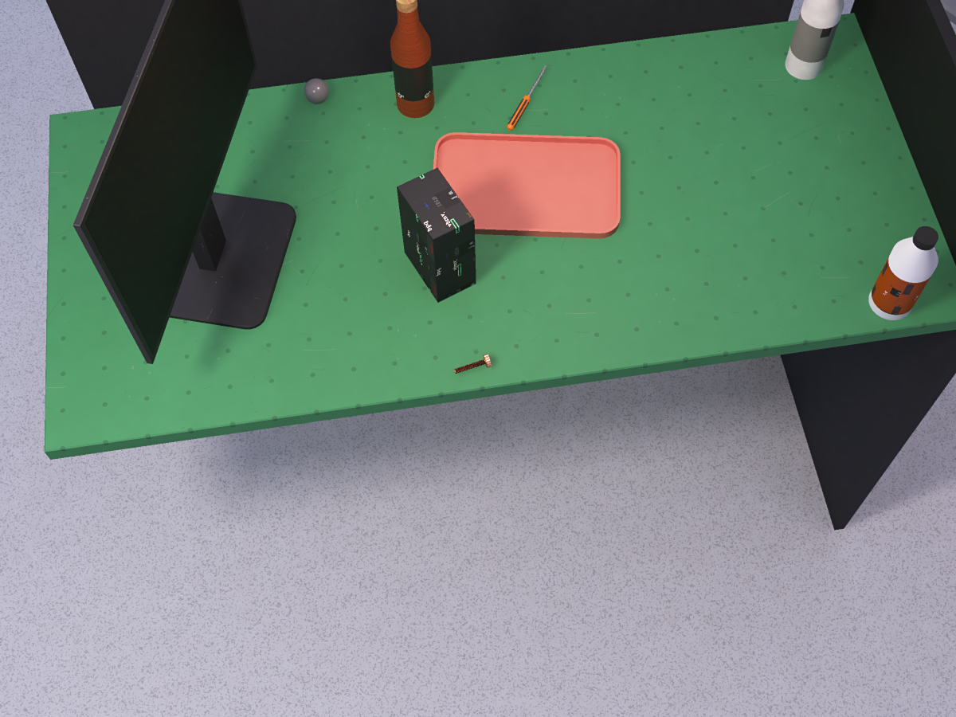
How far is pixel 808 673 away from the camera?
2.341 meters

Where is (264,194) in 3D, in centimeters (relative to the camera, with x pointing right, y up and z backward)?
(-32.6, 24.9, -185.7)

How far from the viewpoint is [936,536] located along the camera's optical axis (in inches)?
97.16

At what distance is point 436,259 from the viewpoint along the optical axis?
65.45 inches

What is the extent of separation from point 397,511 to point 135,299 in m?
1.136

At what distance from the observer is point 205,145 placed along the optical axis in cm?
162.8

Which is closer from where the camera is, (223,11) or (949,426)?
(223,11)

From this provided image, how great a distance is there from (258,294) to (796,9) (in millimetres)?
1964

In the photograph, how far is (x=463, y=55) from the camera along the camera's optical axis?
233.0 cm

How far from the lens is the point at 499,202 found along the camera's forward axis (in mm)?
1841

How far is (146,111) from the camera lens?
1412mm

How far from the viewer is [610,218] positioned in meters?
1.825

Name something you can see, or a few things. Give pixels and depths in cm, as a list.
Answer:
- tray [534,183]: 185.7 cm
- box [437,234]: 162.2 cm

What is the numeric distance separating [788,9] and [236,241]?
1213mm

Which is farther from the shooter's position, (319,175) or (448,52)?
(448,52)

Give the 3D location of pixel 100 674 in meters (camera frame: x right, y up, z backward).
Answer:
(-0.729, -0.610, -2.358)

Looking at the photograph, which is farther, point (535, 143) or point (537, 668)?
point (537, 668)

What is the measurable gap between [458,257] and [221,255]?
365 mm
